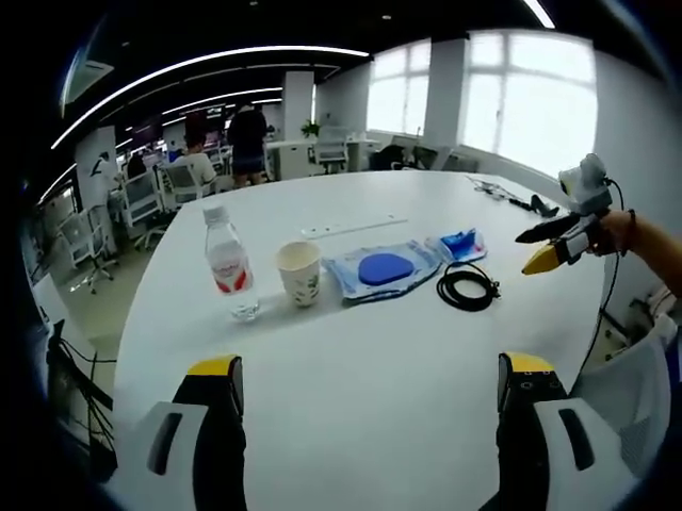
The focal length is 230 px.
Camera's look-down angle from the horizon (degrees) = 33
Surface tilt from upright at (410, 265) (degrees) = 83
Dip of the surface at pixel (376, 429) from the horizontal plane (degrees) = 0
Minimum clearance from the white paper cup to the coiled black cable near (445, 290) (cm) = 19.6
